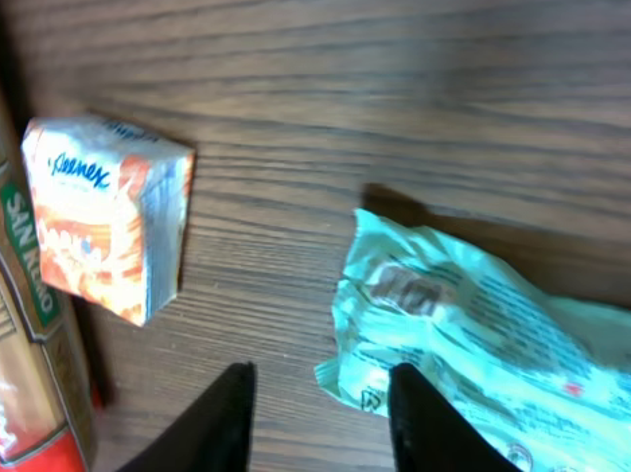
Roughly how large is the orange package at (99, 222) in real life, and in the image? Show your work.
Real size: about 7.2 cm
Edges: (90, 300), (111, 121)
Apparent size = sqrt((111 - 90)^2 + (300 - 121)^2) = 180 px
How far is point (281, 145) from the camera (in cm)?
15.7
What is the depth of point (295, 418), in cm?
21.8
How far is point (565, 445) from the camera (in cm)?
14.2
